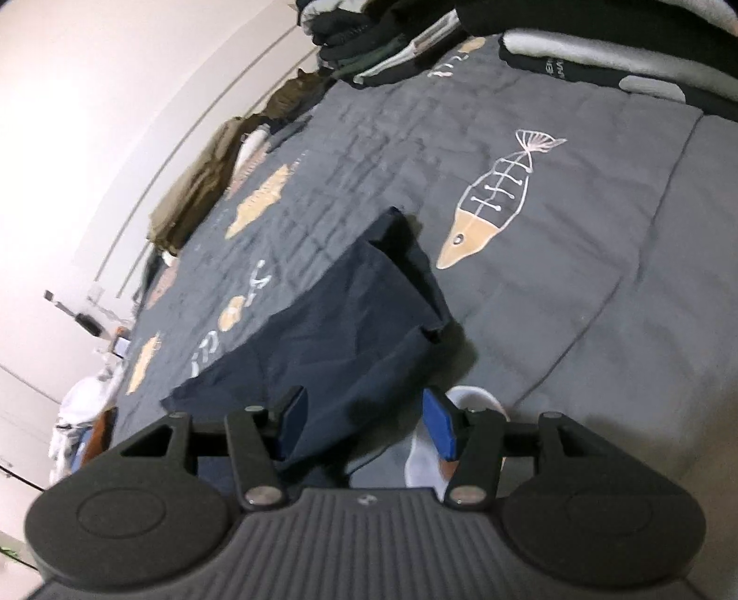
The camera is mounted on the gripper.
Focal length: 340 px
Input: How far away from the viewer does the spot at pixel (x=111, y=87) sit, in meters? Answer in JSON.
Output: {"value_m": 1.095}
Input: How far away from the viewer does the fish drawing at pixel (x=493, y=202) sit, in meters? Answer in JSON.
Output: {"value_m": 0.224}
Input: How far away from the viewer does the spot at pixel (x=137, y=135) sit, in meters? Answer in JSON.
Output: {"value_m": 1.257}
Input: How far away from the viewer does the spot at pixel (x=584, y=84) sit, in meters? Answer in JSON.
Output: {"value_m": 0.222}
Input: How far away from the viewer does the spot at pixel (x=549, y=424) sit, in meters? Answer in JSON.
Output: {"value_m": 0.080}
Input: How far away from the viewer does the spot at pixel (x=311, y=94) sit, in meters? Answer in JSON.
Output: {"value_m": 1.028}
